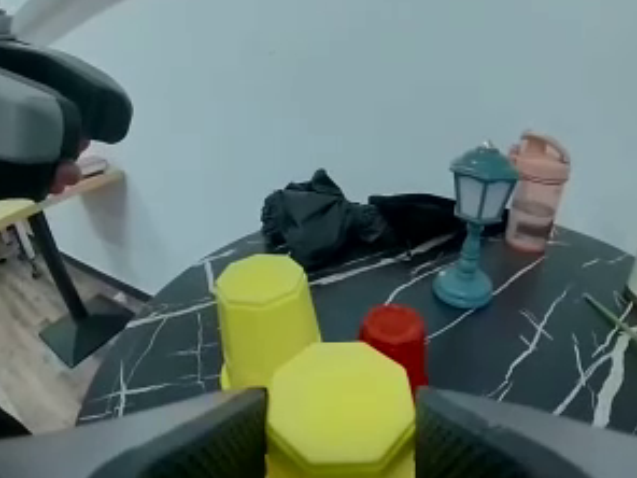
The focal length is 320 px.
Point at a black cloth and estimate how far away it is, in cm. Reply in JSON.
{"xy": [310, 222], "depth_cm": 46.7}
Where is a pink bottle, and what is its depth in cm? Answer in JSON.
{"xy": [541, 160], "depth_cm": 42.9}
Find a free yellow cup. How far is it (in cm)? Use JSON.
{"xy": [267, 321], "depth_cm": 15.5}
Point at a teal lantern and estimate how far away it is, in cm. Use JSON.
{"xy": [483, 175], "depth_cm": 30.5}
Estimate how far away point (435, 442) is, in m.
0.093
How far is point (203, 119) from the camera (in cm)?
88.4
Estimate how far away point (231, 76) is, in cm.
78.4
